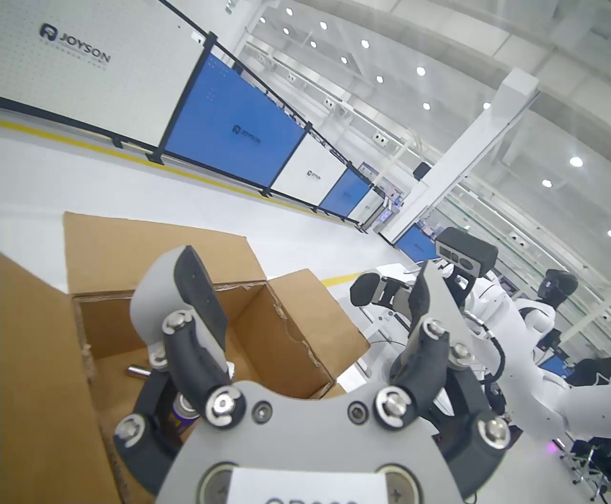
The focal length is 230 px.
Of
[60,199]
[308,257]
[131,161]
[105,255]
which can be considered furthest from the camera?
[308,257]

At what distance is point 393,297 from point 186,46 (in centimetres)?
236.6

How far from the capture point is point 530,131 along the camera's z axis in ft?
20.576

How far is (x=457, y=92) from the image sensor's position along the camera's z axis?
650.9 cm

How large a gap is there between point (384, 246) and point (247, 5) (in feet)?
23.684

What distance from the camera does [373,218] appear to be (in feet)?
21.650

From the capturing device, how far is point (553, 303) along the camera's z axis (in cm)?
141.4

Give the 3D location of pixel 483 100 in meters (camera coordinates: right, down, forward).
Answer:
(4.963, -4.386, 6.165)

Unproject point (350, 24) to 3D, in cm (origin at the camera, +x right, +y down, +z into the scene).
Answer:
(124.1, -737.0, 690.7)

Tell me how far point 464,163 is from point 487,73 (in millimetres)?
2634

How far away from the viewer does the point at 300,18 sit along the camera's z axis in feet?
23.512

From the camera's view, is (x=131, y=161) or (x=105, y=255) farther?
(x=131, y=161)

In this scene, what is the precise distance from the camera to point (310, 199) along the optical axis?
13.957 feet

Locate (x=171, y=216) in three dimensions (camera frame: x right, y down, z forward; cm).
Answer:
(-107.3, -27.8, 172.0)

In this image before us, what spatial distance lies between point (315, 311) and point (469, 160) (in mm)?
7196

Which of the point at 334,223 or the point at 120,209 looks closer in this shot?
the point at 120,209

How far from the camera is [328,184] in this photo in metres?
4.244

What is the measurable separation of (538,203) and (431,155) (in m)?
4.058

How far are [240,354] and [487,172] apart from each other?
10044mm

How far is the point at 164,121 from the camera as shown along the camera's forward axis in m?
1.922

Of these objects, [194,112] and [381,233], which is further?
[381,233]

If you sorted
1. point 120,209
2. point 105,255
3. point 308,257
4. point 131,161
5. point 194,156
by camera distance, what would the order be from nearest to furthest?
point 105,255
point 120,209
point 131,161
point 194,156
point 308,257

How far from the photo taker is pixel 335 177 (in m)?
4.187
